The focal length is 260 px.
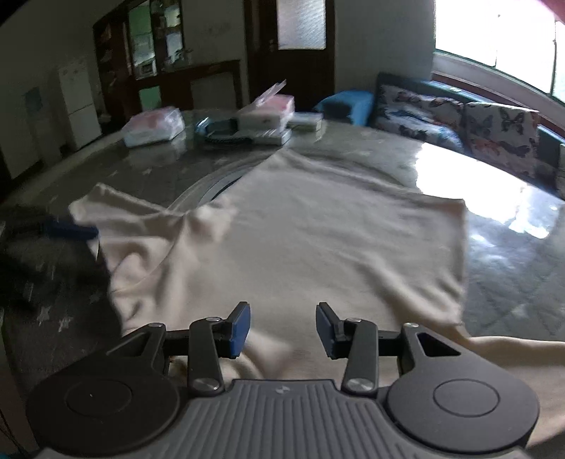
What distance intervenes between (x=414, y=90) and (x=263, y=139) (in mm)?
1695

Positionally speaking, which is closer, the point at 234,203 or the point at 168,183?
the point at 234,203

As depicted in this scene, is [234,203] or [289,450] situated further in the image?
[234,203]

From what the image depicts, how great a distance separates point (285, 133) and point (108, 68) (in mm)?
4514

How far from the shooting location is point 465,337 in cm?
14.0

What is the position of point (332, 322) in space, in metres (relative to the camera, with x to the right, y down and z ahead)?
(0.021, 0.032, 0.105)

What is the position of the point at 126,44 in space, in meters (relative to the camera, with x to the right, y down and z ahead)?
(-2.393, -3.080, 2.599)

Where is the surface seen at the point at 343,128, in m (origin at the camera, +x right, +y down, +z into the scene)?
(0.131, -0.248, 0.512)

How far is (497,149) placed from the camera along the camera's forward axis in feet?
4.01

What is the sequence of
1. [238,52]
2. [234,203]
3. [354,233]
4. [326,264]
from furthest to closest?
[238,52] → [234,203] → [354,233] → [326,264]

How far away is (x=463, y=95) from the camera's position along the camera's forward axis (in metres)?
1.30

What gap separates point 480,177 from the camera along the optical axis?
14.36 inches

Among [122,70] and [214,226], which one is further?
[122,70]

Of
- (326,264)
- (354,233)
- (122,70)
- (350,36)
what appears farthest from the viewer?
(122,70)

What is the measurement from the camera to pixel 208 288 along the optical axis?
204 mm

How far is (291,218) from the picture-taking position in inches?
11.00

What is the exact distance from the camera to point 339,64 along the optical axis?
1.71 metres

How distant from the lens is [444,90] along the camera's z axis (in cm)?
135.4

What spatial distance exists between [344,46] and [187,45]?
5.571ft

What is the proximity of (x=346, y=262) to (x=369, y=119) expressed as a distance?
164.0 centimetres

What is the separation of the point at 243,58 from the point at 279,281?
2.57 metres

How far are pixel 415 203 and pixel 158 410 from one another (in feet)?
1.08

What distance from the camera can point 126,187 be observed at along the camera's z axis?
359mm
